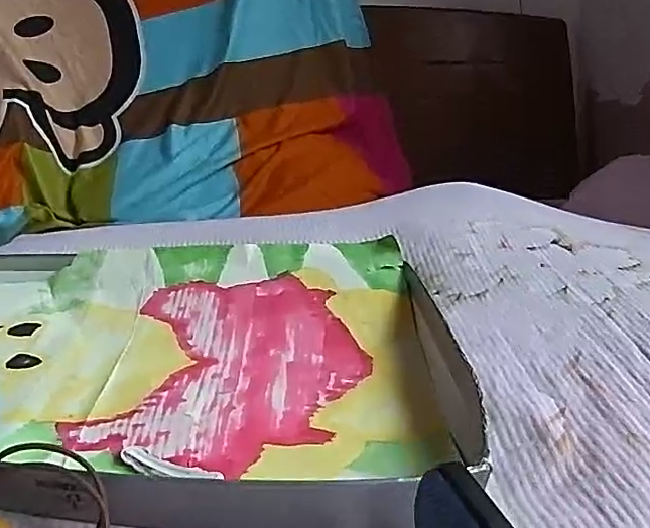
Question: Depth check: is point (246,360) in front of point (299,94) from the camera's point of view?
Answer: Yes

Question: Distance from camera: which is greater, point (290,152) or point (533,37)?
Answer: Point (533,37)

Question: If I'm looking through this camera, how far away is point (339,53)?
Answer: 1.50 m

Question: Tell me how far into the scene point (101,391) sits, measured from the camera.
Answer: 0.32 m

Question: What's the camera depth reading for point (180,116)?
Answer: 1.38 m

